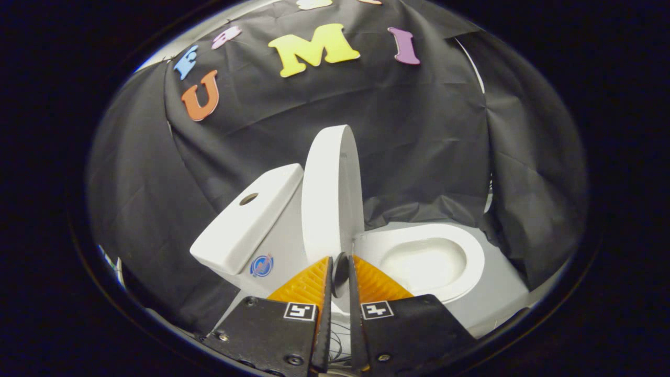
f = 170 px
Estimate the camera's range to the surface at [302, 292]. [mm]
85
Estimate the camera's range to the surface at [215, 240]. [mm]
209
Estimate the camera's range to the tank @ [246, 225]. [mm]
233
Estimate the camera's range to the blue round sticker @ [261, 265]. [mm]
230
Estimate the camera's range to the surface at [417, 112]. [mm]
763
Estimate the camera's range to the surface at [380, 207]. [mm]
1193
